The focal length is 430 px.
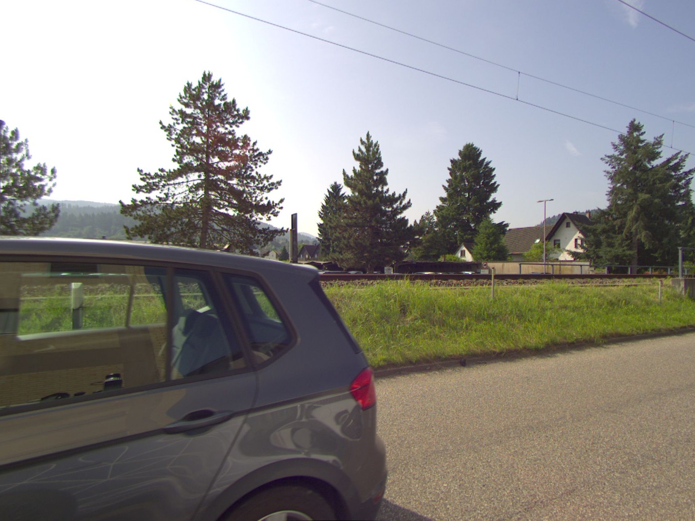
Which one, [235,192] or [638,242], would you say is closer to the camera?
[235,192]

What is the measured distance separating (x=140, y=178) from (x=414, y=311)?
2453cm

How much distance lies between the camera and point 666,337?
9.25m

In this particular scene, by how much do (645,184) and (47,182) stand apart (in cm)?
5648

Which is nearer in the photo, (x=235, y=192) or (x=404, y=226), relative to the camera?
(x=235, y=192)

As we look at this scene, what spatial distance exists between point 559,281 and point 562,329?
5061 mm

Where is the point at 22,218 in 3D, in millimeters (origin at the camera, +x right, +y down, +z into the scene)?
(-15551, -1917, 20115)

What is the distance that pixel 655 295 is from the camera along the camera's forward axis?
41.4 ft

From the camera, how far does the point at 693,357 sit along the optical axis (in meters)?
7.24

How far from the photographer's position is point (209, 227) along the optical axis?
23.6 meters

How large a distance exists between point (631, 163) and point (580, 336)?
52.8 metres

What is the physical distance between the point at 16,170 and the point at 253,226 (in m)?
11.8

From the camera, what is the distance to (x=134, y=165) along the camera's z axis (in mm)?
22654

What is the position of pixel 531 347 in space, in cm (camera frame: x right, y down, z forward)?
(319, 146, 751)

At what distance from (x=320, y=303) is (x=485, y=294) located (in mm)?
7196

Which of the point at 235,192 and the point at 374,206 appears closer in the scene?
the point at 235,192

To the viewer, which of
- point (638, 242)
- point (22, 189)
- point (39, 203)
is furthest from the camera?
point (638, 242)

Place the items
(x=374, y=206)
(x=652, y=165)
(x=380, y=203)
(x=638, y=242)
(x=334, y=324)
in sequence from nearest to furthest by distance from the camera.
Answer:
(x=334, y=324) < (x=374, y=206) < (x=380, y=203) < (x=652, y=165) < (x=638, y=242)

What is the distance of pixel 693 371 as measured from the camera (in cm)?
631

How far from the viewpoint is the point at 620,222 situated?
179 feet

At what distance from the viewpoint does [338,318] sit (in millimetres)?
3049

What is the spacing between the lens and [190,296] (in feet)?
6.60

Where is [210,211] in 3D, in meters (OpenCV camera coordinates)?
(-7.58, -2.59, 23.37)
